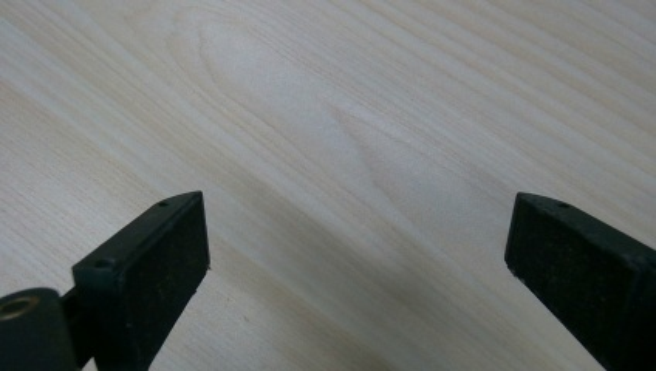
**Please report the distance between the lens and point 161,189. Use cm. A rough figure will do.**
About 14 cm

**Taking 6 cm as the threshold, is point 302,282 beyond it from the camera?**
Yep

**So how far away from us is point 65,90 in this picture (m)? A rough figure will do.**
About 0.14 m

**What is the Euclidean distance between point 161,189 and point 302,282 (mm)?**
About 68 mm

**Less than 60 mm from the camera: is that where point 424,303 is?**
Nope

